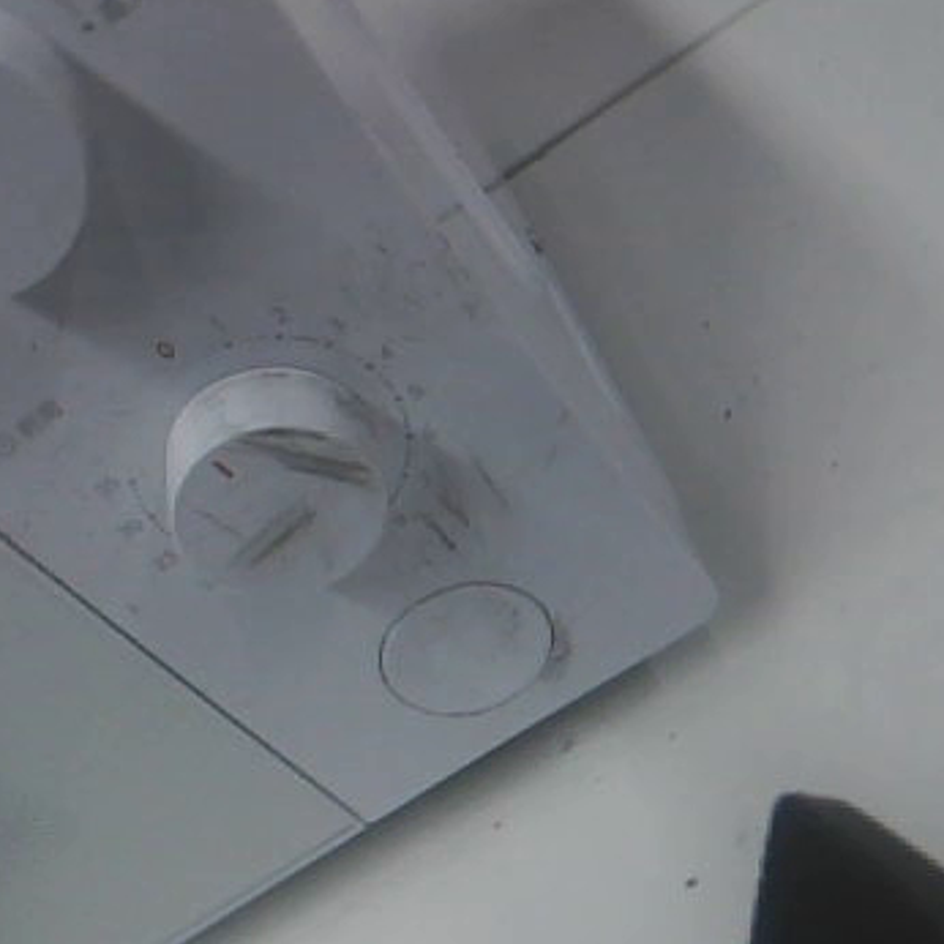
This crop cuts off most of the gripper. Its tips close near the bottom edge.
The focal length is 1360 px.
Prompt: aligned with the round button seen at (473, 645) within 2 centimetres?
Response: no

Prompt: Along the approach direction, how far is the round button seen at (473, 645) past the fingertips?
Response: Approximately 14.4 centimetres.

